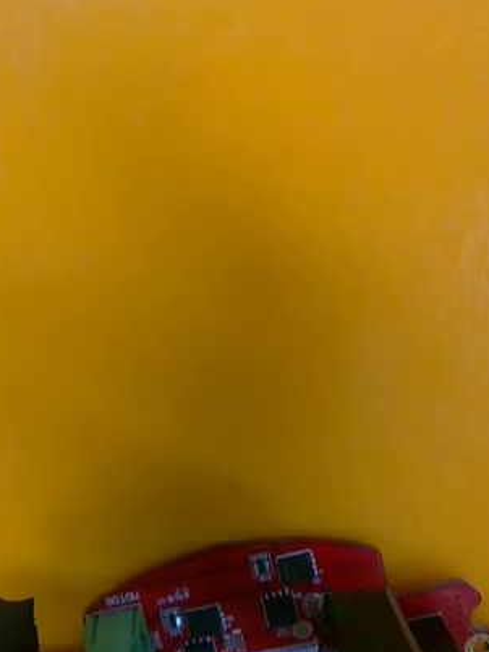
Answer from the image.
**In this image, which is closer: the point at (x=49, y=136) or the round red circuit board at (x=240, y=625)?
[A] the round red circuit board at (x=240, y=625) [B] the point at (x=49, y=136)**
B

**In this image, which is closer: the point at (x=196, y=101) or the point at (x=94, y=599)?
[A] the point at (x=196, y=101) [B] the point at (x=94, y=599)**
A

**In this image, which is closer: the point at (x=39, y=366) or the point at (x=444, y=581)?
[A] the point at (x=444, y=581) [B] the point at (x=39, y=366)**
B

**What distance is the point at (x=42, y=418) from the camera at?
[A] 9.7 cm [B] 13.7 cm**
A

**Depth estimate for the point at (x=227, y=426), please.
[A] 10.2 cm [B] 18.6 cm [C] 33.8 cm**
A

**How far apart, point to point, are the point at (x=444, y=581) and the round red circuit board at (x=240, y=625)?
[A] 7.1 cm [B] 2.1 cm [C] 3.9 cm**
C

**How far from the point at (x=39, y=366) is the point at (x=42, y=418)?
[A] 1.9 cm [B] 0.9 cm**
B

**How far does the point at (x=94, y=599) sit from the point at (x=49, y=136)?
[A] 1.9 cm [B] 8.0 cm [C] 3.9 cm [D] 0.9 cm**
B

